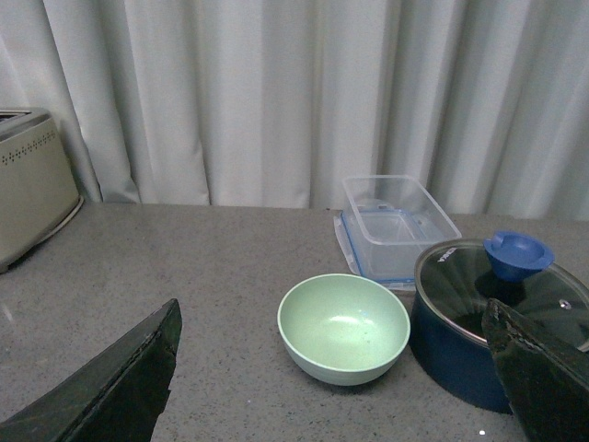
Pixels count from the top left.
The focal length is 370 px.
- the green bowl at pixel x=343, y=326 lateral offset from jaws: Right by 50 millimetres.
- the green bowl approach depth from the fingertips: 245 millimetres.
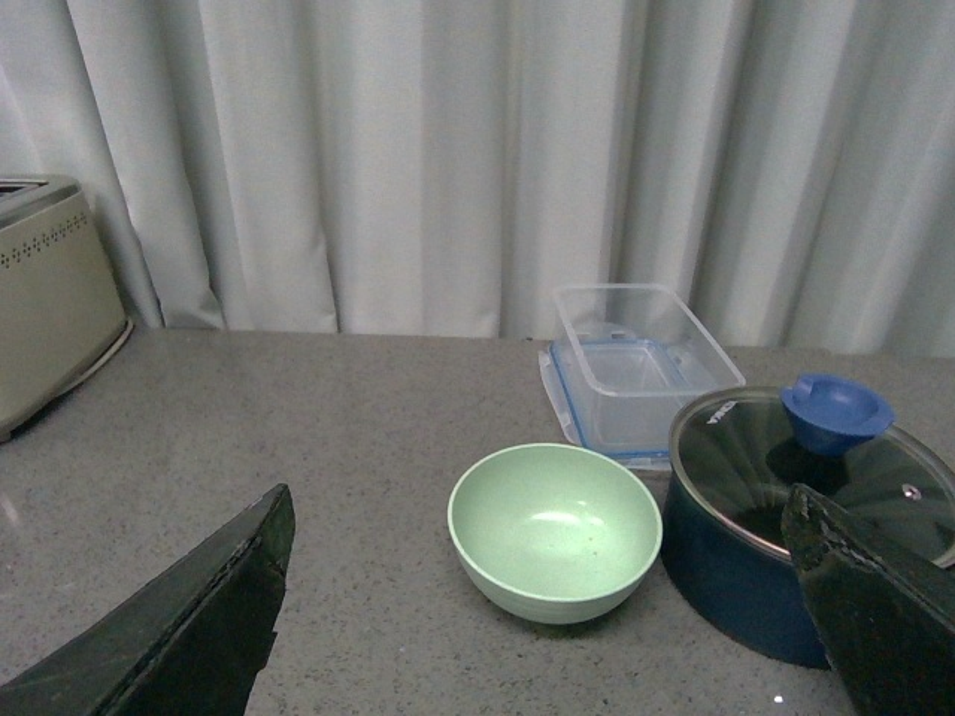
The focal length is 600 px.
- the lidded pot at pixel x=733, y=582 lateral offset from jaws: Right by 144 millimetres.
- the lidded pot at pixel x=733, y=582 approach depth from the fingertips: 165 millimetres.
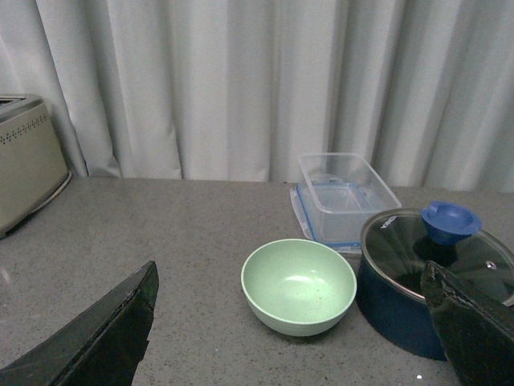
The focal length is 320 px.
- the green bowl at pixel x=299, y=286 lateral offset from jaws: Right by 49 millimetres.
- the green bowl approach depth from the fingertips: 243 millimetres.
